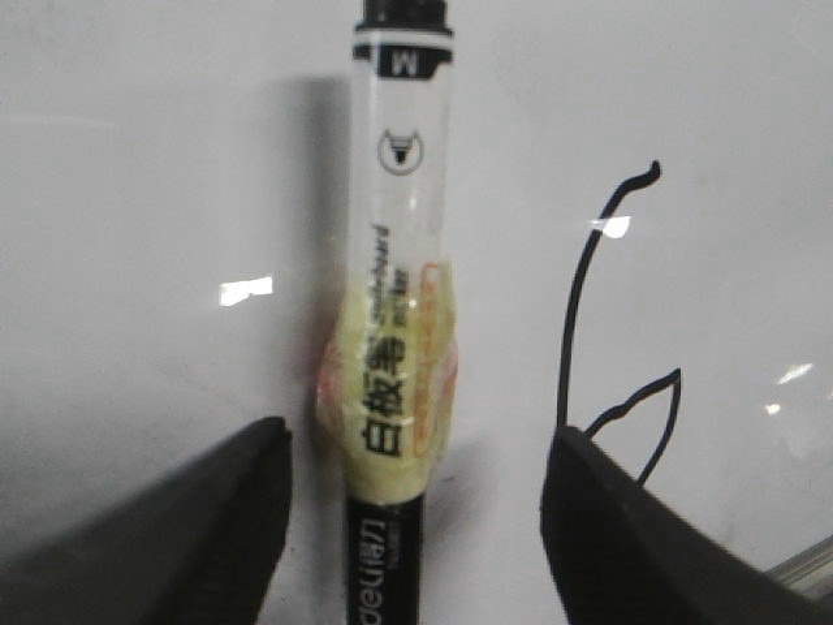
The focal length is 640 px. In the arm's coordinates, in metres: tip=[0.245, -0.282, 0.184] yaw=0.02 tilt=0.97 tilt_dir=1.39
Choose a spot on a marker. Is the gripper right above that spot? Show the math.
Marker: at (388, 371)
Spot straight below the gripper: (415, 468)
Error right in the image ≈ -0.011 m
Error up in the image ≈ 0.009 m
Image right, in the arm's axes = (cos(yaw), sin(yaw)) = (cos(0.02), sin(0.02)) = (1.000, 0.020)
Image up, in the arm's axes = (-sin(yaw), cos(yaw)) = (-0.020, 1.000)
Move = error right × image right + error up × image up = -0.011 × (1.000, 0.020) + 0.009 × (-0.020, 1.000) = (-0.011, 0.009) m
Goal = tip + move = (0.245, -0.282) + (-0.011, 0.009) = (0.234, -0.273) m
Distance to move = √((-0.011)² + 0.009²) = 0.014 m
Lined up (within 0.02 m)? 0.014 < 0.02, so yes
